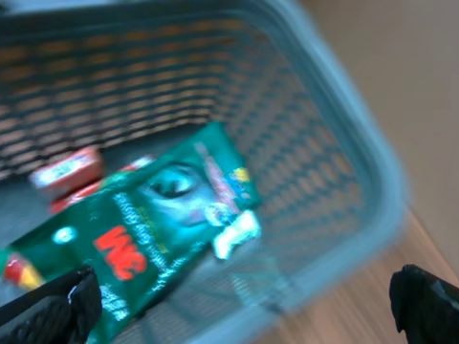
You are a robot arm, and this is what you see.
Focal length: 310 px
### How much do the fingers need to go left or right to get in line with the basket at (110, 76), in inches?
left: 5.8in

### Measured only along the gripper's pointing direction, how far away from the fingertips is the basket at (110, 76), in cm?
26.6cm

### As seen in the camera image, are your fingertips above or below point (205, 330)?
above

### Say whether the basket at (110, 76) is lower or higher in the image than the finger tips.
higher

